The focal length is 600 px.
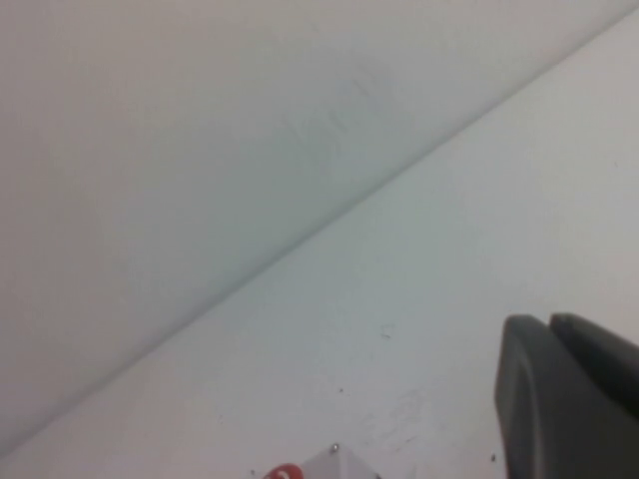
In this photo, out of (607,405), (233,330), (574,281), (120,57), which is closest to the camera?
(607,405)

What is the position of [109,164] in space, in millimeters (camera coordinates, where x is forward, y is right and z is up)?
(571, -190, 78)

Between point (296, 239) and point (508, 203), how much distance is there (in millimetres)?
250

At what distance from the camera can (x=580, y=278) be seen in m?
0.363

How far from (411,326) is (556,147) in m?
0.193

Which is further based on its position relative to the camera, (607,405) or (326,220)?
(326,220)

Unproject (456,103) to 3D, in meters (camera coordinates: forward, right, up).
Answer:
(0.613, 0.147, 0.145)

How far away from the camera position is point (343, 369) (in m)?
0.447

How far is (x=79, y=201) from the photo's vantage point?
583mm

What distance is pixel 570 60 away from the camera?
585mm

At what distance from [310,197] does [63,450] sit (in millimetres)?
395

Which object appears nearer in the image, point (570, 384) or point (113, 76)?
point (570, 384)

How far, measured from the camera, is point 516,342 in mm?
106

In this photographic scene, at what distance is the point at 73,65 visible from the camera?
522 mm

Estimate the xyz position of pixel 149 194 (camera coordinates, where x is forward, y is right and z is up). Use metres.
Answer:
(0.593, -0.159, 0.051)

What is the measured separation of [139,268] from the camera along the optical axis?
63.1cm

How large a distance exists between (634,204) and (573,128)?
5.11 inches

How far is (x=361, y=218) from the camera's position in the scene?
622mm

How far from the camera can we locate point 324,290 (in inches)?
21.92

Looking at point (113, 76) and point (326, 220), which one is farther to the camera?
point (326, 220)

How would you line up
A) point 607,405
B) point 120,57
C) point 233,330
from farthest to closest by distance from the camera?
point 233,330 → point 120,57 → point 607,405

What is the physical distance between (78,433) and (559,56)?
655 mm

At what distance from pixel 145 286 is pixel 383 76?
328 millimetres
